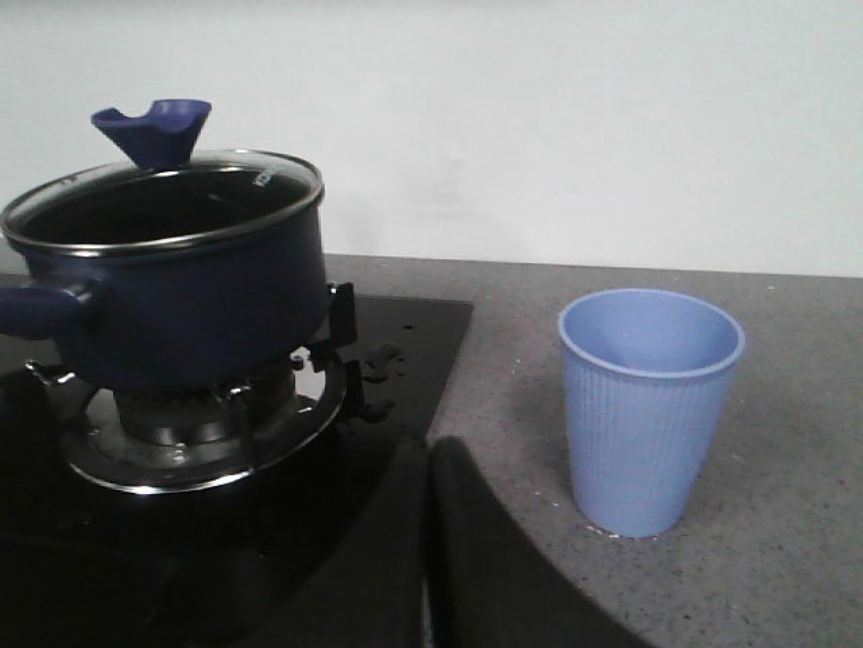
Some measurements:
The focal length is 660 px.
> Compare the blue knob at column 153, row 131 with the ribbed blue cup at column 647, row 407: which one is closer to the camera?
the ribbed blue cup
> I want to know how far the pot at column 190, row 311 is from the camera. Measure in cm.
32.5 cm
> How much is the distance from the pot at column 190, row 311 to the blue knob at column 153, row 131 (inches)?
3.8 in
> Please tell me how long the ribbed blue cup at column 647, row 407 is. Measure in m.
0.121 m
